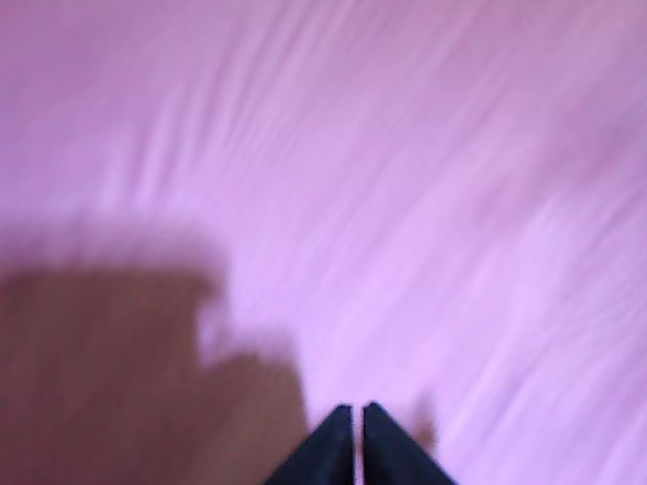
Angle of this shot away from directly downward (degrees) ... 34
